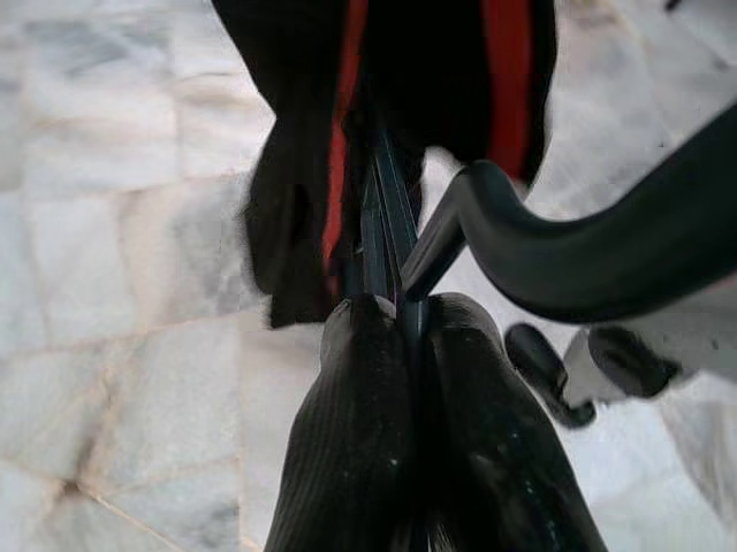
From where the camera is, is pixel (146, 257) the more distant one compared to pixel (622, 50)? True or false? false
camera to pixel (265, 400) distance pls 75.0cm
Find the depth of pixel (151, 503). 70.4cm
